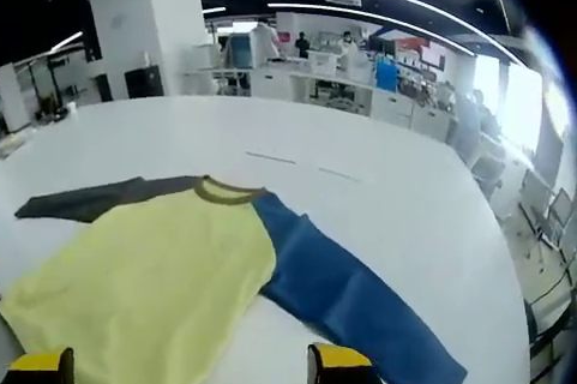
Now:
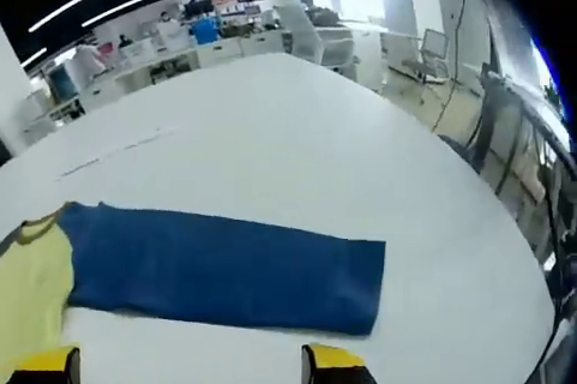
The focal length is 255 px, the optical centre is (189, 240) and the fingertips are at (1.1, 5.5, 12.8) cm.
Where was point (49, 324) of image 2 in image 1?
[241, 298]
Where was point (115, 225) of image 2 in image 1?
[318, 245]
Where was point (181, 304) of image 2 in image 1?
[359, 345]
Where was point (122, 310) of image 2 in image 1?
[312, 324]
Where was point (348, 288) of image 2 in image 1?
out of view
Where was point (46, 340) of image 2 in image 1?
[234, 311]
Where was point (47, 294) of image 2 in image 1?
[238, 267]
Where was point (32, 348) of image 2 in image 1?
[211, 312]
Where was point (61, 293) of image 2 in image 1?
[258, 276]
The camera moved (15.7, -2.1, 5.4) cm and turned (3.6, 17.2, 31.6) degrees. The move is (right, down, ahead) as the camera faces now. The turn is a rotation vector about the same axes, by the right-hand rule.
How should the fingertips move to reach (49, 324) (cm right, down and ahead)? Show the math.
Match in image 1: (241, 298)
Lens distortion: too large to triangulate
Depth by eye ≈ 22.9 cm
Right of the camera ≈ -14.7 cm
Down from the camera ≈ 8.9 cm
From the fingertips = (right, down, depth) − fingertips = (-14.7, 8.9, 22.9) − (1.1, 5.5, 12.8) = (-15.8, 3.4, 10.1) cm
Would closing now pinch that exact spot? no
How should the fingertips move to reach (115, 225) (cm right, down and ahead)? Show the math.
Match in image 1: (318, 245)
Lens distortion: too large to triangulate
Depth by eye ≈ 31.4 cm
Right of the camera ≈ -9.3 cm
Down from the camera ≈ -2.0 cm
From the fingertips = (right, down, depth) − fingertips = (-9.3, -2.0, 31.4) − (1.1, 5.5, 12.8) = (-10.4, -7.5, 18.6) cm
Would closing now pinch that exact spot? no
